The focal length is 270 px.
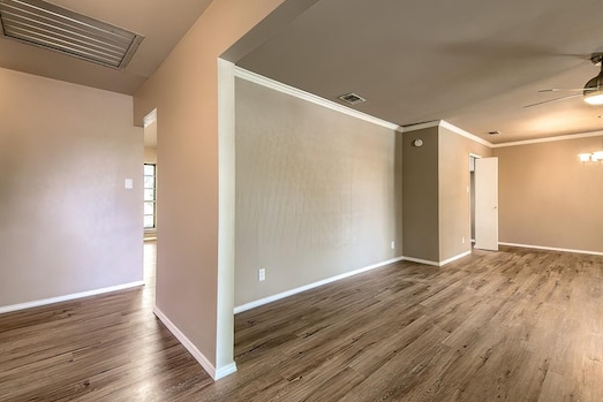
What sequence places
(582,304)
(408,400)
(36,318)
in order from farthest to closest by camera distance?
(582,304) > (36,318) > (408,400)

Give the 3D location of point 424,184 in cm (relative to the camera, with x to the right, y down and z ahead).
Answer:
(215, -30, 473)

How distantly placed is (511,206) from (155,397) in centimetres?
772

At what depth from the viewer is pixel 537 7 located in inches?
68.7

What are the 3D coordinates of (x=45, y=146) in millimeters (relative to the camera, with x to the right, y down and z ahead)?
(-2802, -600, 2840)

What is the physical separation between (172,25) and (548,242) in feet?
26.1

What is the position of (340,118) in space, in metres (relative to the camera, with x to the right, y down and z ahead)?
(0.56, -1.22, 3.85)

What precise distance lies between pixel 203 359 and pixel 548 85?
4.38m

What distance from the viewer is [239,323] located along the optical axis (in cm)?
259

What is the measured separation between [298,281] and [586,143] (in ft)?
21.8

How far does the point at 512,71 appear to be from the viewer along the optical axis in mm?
2660

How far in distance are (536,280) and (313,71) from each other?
14.1 feet

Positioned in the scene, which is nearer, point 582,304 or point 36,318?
point 36,318

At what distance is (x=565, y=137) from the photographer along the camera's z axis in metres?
5.75

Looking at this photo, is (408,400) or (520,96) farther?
(520,96)

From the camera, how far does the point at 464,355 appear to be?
7.00ft

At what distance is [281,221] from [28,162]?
109 inches

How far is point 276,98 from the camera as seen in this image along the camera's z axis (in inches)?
119

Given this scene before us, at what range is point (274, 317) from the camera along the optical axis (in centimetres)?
272

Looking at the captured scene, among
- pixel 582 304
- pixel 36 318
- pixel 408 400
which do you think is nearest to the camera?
pixel 408 400

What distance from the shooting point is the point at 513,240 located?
658 cm

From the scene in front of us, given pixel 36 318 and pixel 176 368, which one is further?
pixel 36 318

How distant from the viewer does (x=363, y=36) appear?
2.03m
